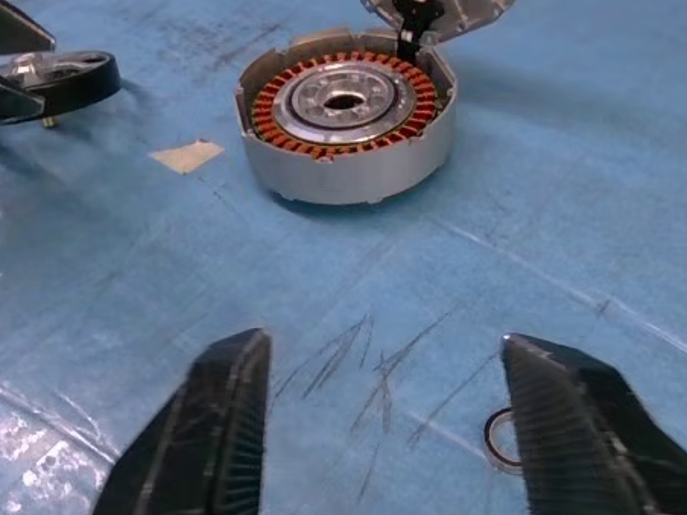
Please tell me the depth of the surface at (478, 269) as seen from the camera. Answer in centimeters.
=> 22cm.
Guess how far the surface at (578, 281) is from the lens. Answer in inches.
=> 9in.
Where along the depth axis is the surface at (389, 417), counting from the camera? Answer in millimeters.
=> 187mm.
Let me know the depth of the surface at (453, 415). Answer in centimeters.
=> 19cm.
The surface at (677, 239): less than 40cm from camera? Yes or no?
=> Yes.
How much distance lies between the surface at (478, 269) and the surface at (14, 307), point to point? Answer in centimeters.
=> 18cm.
